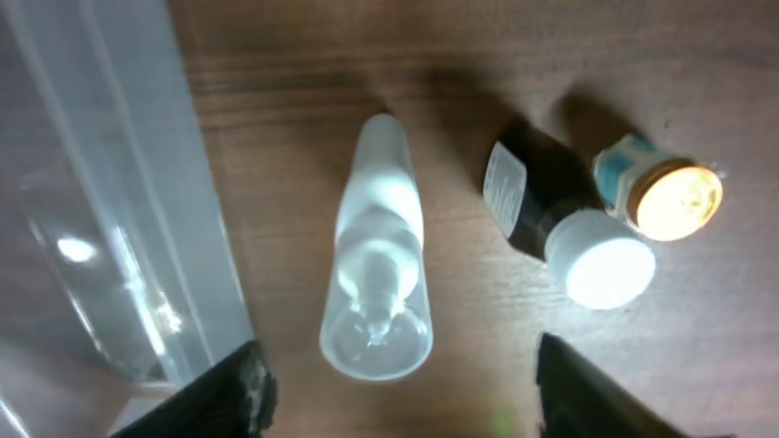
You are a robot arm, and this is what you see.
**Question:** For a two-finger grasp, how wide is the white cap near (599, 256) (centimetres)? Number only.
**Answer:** 3.5

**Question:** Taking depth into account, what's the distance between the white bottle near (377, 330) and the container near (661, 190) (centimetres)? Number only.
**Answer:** 15.9

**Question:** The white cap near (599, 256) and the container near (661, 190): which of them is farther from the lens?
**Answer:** container

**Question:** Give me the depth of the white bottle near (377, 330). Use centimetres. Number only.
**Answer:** 10.5

